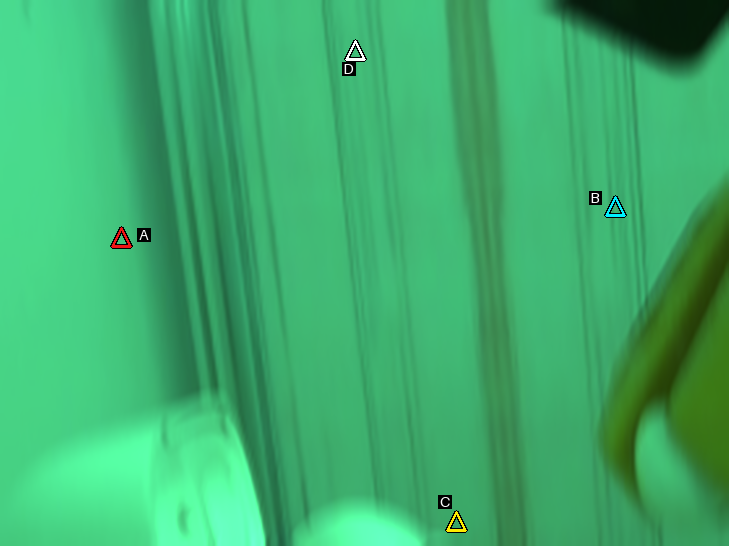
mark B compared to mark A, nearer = mark B
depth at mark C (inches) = 33
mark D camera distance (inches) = 33
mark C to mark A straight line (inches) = 15
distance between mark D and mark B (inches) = 10
